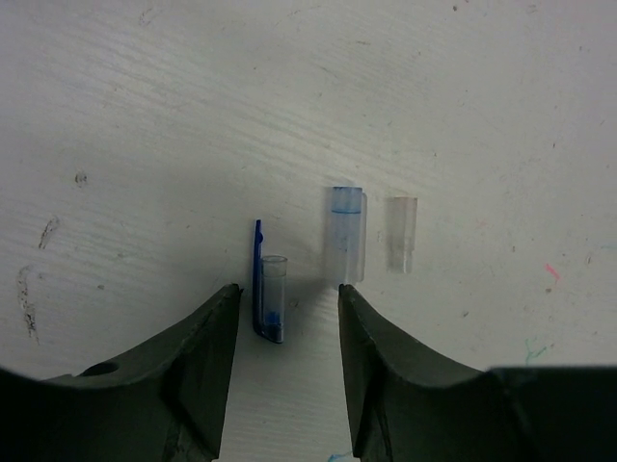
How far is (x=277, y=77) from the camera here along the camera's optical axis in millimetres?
144

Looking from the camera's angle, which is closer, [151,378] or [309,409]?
[151,378]

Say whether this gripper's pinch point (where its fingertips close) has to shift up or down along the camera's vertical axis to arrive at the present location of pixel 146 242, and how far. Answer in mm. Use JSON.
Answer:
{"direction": "up", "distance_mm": 21}

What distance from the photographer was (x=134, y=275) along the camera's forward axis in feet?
0.461

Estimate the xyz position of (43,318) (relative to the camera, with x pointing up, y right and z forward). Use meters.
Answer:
(-0.030, -0.098, 0.134)

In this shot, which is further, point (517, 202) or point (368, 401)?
point (517, 202)

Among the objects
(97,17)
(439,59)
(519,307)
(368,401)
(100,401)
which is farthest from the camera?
(519,307)

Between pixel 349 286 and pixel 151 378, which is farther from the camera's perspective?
pixel 349 286

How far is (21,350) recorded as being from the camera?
0.134m

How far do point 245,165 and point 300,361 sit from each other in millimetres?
86

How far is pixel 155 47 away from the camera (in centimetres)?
13.3

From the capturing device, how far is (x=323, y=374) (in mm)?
166

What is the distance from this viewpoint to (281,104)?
14.6 centimetres

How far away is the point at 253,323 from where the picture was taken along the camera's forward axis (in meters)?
0.154

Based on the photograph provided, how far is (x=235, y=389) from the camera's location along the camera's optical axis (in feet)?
0.512

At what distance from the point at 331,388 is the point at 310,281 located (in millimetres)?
51

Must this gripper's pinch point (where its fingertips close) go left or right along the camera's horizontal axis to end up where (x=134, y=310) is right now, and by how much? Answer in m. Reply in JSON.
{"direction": "left", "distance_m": 0.060}

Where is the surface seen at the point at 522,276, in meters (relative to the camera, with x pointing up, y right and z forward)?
(-0.021, 0.104, 0.187)

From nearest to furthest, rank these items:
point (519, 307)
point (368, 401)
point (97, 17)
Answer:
point (368, 401), point (97, 17), point (519, 307)

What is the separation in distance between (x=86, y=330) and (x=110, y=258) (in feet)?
0.094

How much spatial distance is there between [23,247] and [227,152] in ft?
0.257

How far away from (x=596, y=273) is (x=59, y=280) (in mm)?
252

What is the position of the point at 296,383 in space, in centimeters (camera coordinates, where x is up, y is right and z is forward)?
(-6.5, -0.8, 16.3)

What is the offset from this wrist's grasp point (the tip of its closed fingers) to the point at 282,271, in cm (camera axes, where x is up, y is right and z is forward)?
(0.9, -0.5, 0.6)

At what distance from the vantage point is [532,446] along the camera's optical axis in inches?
1.29

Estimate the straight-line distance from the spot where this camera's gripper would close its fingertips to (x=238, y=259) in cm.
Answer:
2.6

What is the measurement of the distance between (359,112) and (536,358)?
6.22 inches
